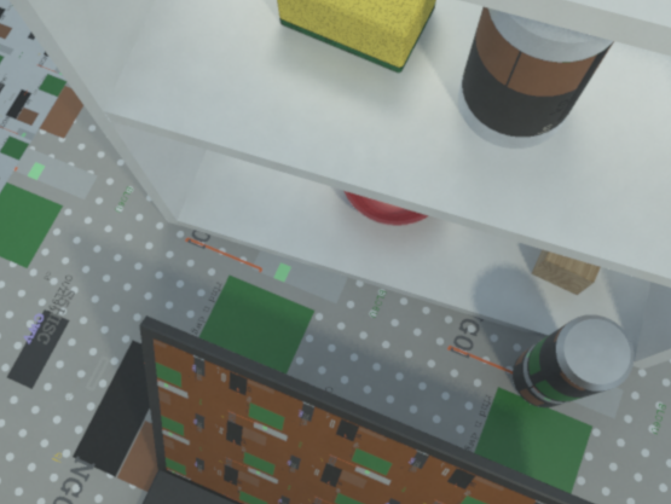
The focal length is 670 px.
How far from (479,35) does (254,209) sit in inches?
12.06

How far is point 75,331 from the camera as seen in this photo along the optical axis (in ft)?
1.964

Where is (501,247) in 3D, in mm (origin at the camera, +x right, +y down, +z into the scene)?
(149, -4, 604)

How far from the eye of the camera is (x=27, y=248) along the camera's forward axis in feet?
2.047

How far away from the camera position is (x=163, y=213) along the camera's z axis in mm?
607

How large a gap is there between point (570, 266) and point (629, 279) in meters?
0.080

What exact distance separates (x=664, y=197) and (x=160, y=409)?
357 millimetres

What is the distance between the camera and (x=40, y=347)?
23.41 inches

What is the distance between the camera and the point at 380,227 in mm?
612

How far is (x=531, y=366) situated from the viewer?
1.698ft

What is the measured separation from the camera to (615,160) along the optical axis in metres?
0.416

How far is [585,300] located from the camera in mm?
588

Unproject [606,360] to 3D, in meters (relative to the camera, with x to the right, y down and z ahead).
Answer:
(0.183, 0.074, 0.451)
